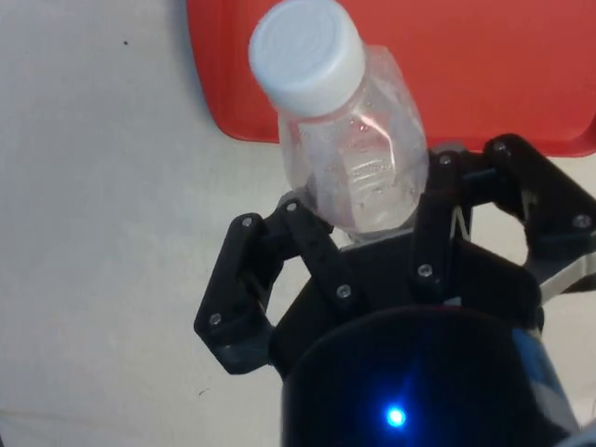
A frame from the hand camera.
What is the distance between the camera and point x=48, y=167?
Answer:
45.7 cm
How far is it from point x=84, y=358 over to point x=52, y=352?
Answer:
3.1 cm
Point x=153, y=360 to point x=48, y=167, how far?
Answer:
25.1 cm
